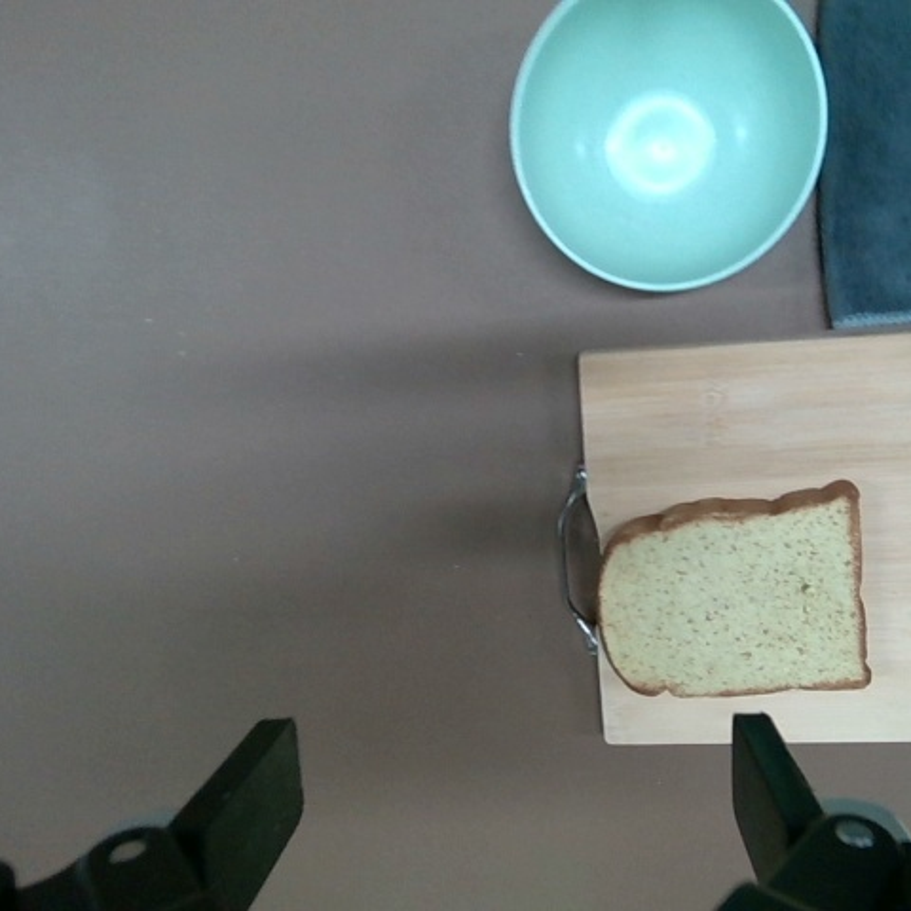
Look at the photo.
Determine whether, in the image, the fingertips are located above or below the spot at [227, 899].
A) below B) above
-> B)
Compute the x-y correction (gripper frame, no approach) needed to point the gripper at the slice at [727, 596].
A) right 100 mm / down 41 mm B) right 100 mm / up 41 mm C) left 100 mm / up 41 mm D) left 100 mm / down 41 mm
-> A)
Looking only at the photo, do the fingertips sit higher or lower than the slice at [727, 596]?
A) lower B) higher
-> A)
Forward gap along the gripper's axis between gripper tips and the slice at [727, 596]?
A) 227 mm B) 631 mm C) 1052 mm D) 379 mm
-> A)
